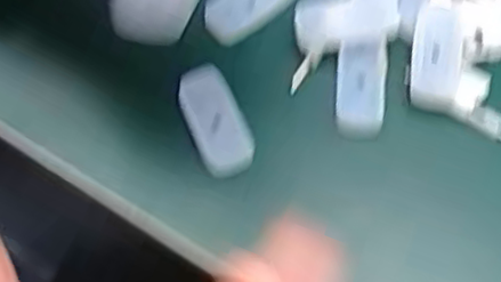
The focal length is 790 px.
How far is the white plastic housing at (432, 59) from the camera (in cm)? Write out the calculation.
Edges: (443, 6), (428, 111)
Actual size ≈ 4.5 cm
Apparent size = √((443 - 428)² + (111 - 6)²) = 106 px
Depth = focal length · actual size / apparent size = 790 · 4.5 / 106 = 33.5 cm
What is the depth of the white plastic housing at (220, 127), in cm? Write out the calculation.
Edges: (190, 70), (238, 173)
Actual size ≈ 4.7 cm
Apparent size = √((238 - 190)² + (173 - 70)²) = 114 px
Depth = focal length · actual size / apparent size = 790 · 4.7 / 114 = 32.6 cm
